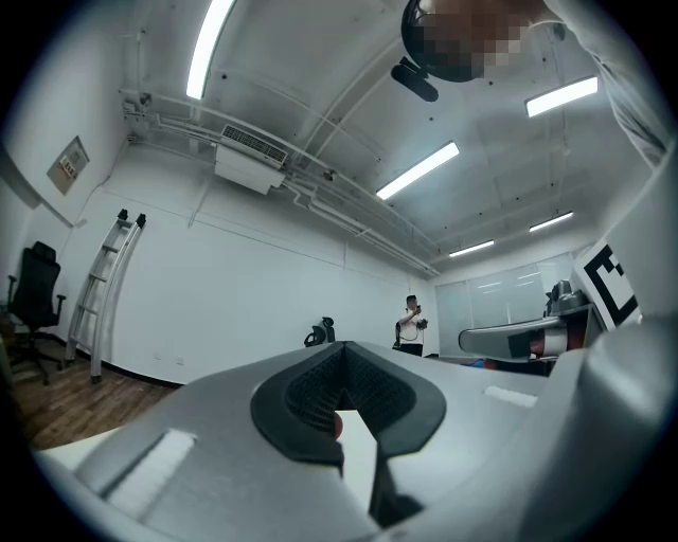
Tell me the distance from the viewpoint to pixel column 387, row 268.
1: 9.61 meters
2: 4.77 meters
1
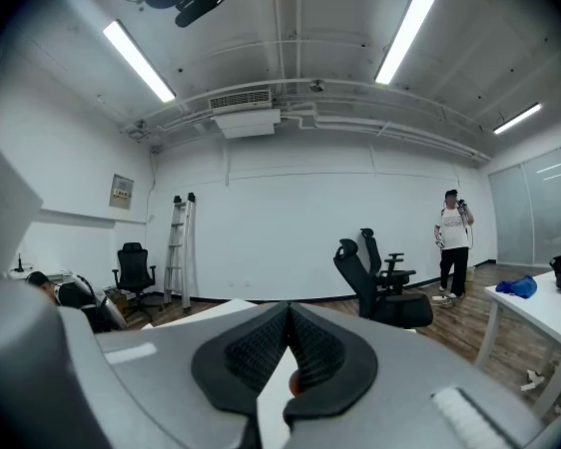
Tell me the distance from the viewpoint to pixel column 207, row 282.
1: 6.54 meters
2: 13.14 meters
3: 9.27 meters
1
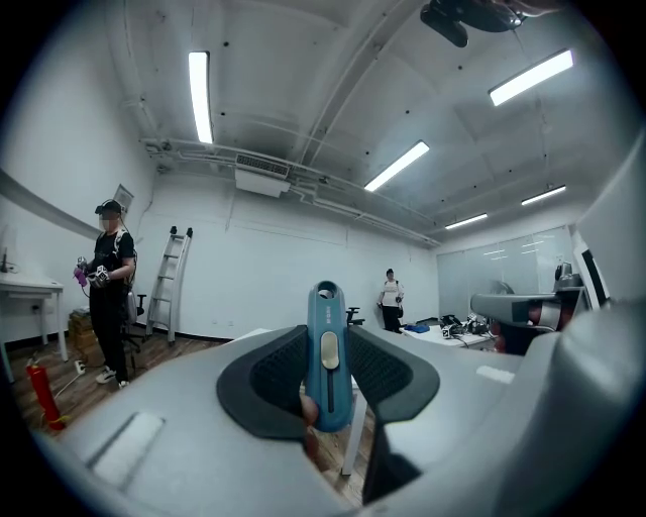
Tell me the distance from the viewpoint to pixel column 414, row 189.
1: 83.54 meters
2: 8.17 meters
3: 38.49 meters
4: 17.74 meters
2
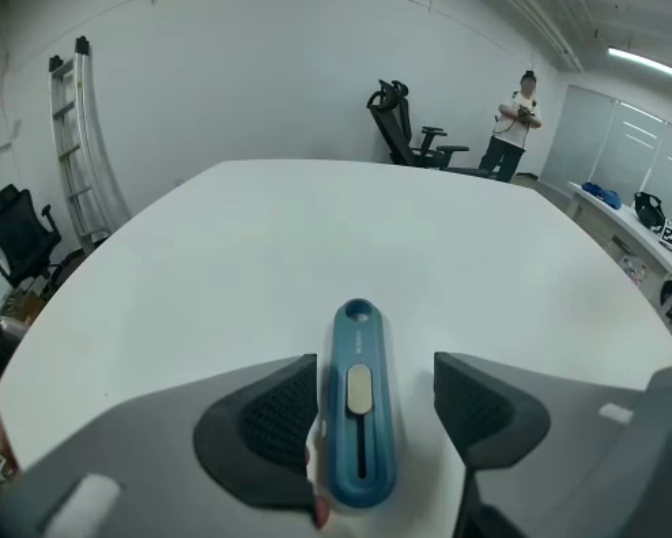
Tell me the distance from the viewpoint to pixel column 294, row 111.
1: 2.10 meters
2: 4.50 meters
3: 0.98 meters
2
